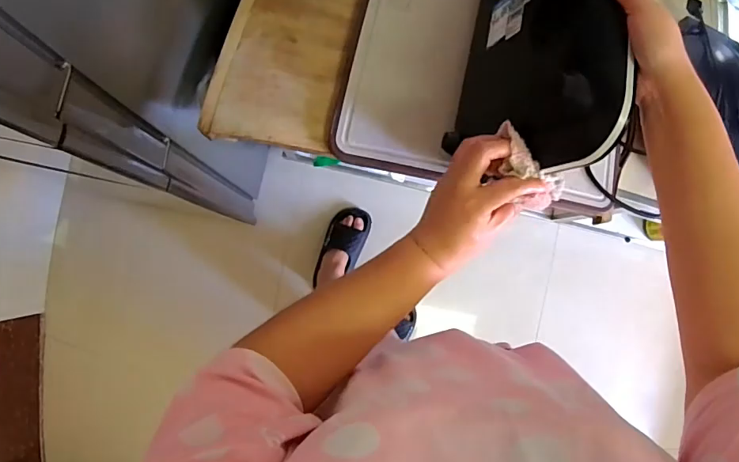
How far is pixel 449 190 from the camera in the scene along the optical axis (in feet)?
1.446

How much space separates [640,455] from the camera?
0.239m

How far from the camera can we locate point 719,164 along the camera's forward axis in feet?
0.916

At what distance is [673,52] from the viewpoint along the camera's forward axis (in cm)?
30.0

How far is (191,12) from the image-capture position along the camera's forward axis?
642 millimetres

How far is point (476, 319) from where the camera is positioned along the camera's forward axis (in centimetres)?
158.9

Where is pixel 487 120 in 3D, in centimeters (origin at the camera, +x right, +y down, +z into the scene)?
(12.3, -11.8, 49.4)

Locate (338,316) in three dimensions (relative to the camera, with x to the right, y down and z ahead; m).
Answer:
(-0.028, 0.075, 0.426)

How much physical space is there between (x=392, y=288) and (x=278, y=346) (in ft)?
0.382

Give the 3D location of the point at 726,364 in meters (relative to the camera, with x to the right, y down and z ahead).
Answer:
(0.254, 0.099, 0.272)

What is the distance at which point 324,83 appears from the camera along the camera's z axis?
0.627 m

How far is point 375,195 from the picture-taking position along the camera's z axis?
4.500ft

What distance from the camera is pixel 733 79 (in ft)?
1.965
